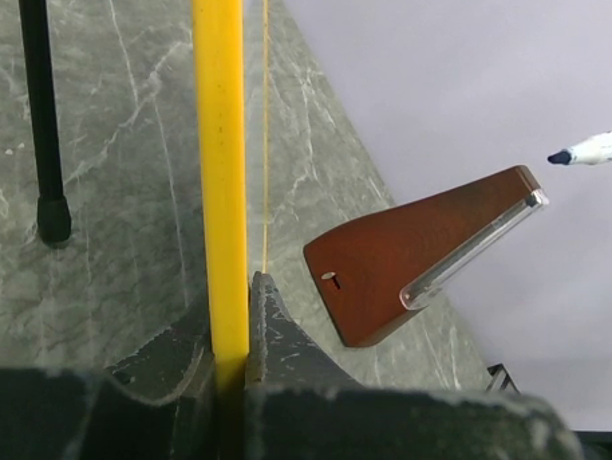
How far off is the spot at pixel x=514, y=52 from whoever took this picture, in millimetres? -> 679 millimetres
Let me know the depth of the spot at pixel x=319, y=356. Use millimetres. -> 88 millimetres
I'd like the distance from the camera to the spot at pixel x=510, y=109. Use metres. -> 0.691 metres
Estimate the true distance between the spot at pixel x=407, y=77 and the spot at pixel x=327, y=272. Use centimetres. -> 38.8 centimetres
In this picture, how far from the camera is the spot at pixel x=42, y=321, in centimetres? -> 27.1 centimetres
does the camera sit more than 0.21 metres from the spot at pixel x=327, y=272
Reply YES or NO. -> YES
